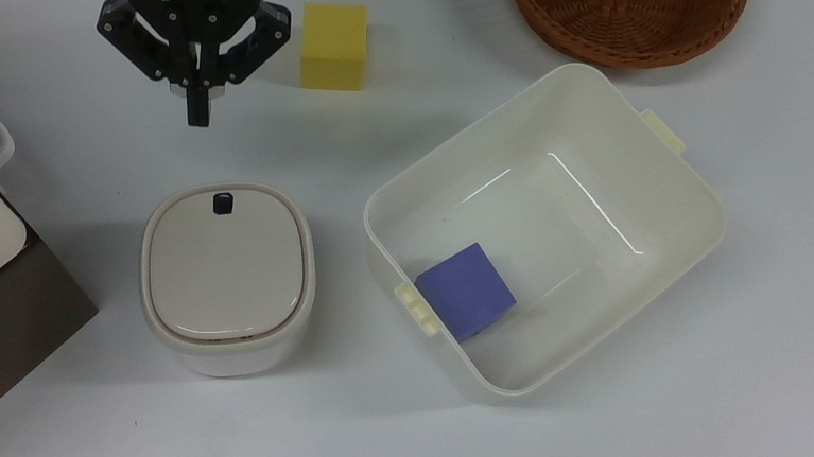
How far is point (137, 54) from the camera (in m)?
0.63
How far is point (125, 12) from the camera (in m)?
0.61
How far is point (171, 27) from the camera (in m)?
0.60
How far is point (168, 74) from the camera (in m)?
0.65
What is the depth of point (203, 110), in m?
0.66
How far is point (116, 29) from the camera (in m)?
0.61
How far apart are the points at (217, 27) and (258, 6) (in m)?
0.03
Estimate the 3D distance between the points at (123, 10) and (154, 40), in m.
0.04
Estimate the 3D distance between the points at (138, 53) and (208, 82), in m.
0.05
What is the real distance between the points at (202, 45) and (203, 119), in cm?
7.2
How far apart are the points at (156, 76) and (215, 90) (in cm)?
4.3
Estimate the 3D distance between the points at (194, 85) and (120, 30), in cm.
6.8
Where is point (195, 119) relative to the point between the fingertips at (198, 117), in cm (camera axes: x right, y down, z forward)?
-0.1, 0.1, -0.7
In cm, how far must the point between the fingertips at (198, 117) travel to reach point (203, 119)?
1.4
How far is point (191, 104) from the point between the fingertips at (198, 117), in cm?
2.5
